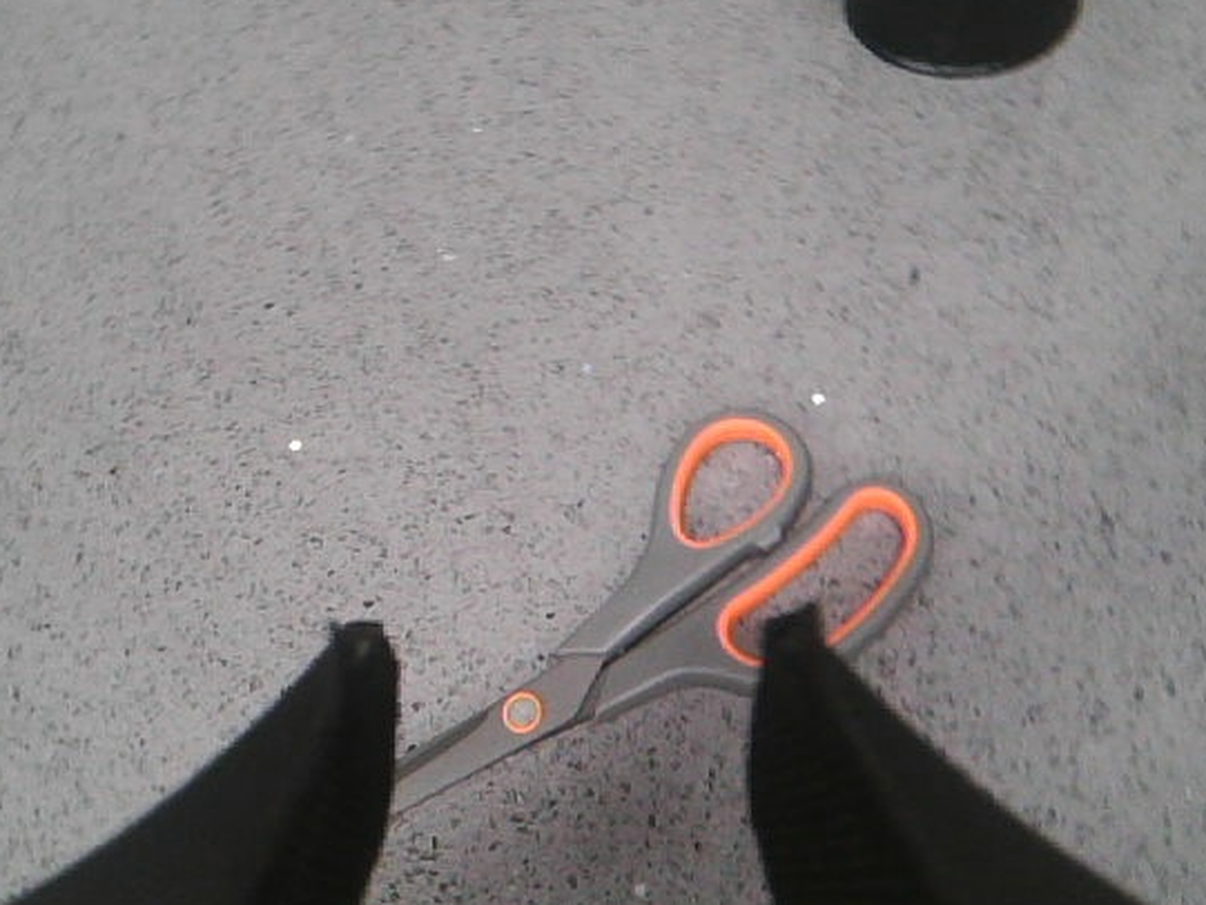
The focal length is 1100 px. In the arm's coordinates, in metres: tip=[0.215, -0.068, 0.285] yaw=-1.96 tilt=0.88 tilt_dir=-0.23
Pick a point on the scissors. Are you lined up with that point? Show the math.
Scissors: at (658, 636)
Where the gripper would land if lowered straight down: (684, 876)
Error right in the picture ≈ -0.005 m
Error up in the picture ≈ 0.056 m
Picture right, in the arm's axes = (cos(yaw), sin(yaw)) = (cos(-1.96), sin(-1.96)) = (-0.379, -0.925)
Picture up, in the arm's axes = (-sin(yaw), cos(yaw)) = (0.925, -0.379)
Move = error right × picture right + error up × picture up = -0.005 × (-0.379, -0.925) + 0.056 × (0.925, -0.379) = (0.054, -0.017) m
New position = tip + move = (0.215, -0.068) + (0.054, -0.017) = (0.269, -0.085) m
Length of the move = √(0.054² + (-0.017)²) = 0.057 m
Lined up (within 0.02 m)? 0.057 ≥ 0.02, so no
